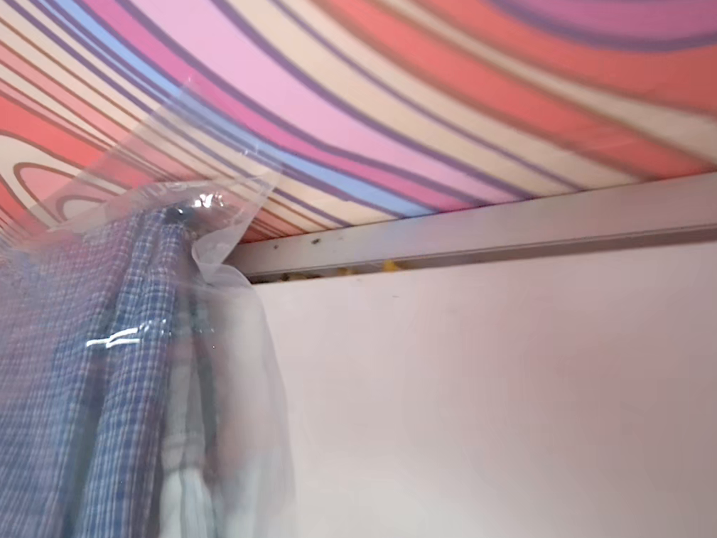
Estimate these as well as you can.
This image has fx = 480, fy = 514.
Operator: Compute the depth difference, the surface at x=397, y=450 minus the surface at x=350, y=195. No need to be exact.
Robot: about -6 centimeters
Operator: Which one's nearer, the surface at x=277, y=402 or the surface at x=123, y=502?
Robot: the surface at x=123, y=502
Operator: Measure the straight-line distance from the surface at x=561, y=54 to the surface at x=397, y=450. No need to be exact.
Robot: about 14 centimeters
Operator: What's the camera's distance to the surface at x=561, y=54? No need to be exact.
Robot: about 18 centimeters
